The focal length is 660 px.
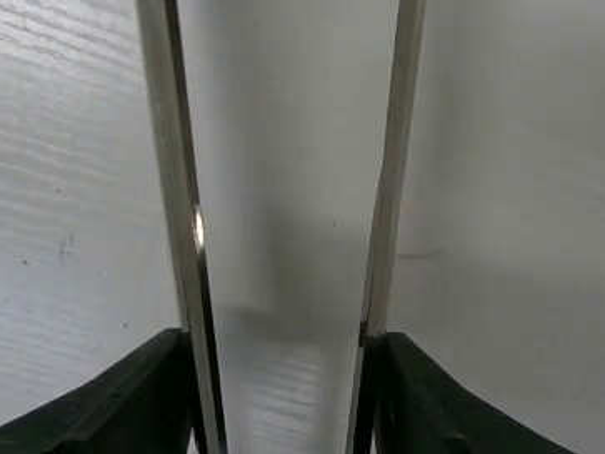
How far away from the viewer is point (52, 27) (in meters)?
0.150

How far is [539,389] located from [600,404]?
1.8 cm

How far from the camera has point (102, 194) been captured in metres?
0.158

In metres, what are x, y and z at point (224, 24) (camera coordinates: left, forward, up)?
(0.018, 0.151, 0.046)

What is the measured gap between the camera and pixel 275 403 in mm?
172

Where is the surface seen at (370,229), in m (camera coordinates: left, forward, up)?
(-0.017, 0.162, -0.001)

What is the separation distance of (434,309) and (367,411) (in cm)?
3.1

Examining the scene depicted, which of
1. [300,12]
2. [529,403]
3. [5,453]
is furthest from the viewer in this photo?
[529,403]

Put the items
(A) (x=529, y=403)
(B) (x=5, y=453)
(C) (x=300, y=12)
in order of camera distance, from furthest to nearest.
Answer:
(A) (x=529, y=403) → (C) (x=300, y=12) → (B) (x=5, y=453)

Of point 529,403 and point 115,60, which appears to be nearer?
point 115,60

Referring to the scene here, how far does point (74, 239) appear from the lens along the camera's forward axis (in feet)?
0.527

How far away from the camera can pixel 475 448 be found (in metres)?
0.080

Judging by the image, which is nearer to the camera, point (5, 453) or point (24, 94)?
point (5, 453)

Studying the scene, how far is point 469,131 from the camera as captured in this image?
0.515 feet

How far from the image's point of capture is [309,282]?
0.165 meters

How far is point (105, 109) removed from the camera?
0.154 meters

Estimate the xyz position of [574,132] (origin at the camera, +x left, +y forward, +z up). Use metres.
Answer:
(-0.065, 0.158, 0.023)

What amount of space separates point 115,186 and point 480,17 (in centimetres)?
9.4

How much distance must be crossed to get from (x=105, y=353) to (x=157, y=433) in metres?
0.050

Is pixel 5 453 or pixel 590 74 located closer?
pixel 5 453

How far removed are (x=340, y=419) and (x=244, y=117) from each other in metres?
0.083

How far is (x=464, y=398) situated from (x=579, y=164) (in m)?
0.083

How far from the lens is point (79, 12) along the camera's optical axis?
0.490ft
